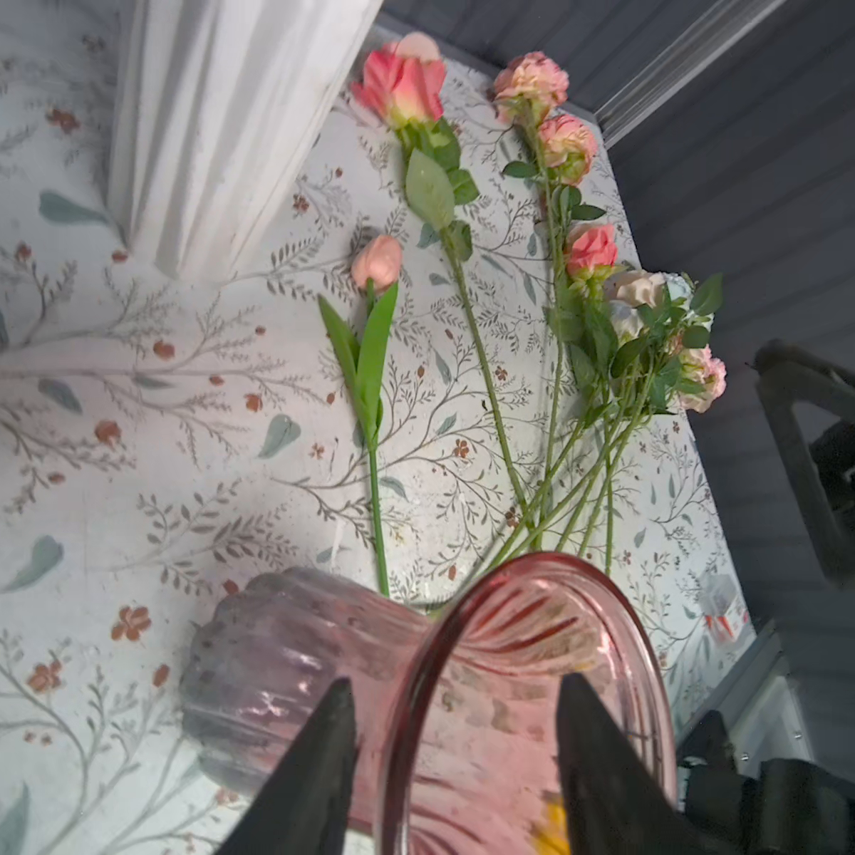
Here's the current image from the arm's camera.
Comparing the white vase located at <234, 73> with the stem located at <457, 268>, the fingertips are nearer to the white vase.
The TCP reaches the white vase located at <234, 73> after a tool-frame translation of 7.9 cm left, 11.8 cm up and 15.2 cm forward.
